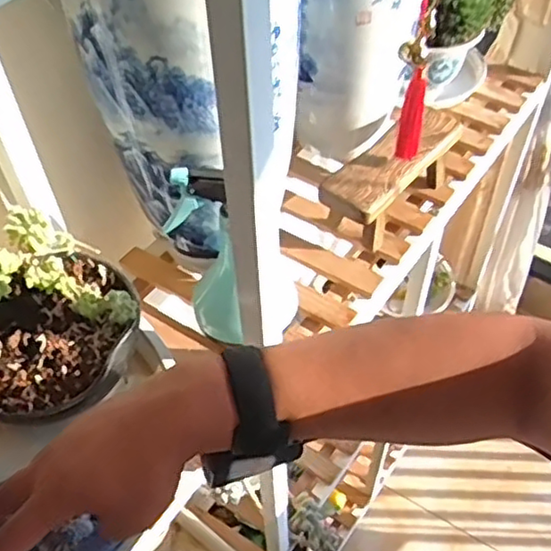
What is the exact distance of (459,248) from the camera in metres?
1.675

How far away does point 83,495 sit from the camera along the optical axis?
0.403 metres

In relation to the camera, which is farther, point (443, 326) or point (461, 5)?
point (461, 5)

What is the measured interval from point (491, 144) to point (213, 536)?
74.4 cm

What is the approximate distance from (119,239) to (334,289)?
286 mm

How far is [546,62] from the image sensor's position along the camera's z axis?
4.280 feet

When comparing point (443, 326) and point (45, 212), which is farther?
point (45, 212)

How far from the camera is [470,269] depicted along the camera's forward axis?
171.0cm

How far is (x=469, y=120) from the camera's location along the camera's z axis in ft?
3.413

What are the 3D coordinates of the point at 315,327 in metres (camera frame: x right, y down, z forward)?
(0.048, 0.064, 0.788)

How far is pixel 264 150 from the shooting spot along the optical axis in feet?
1.349

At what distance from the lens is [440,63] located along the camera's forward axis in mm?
1013

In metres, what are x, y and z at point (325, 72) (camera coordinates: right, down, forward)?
(0.064, -0.250, 0.844)

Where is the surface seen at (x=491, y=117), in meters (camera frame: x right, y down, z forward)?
(0.342, -0.247, 1.047)

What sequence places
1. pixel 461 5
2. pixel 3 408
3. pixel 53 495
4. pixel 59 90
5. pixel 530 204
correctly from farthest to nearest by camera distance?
pixel 530 204 > pixel 461 5 > pixel 59 90 > pixel 3 408 > pixel 53 495

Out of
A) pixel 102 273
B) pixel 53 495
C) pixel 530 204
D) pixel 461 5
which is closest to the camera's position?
pixel 53 495

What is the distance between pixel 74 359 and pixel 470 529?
4.572 ft

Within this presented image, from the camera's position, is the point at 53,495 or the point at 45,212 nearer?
the point at 53,495

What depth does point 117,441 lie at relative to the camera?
404 mm

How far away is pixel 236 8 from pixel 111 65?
0.287m

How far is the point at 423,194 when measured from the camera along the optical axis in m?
0.921

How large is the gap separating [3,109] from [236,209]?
263mm

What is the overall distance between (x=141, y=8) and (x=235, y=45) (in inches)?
8.60
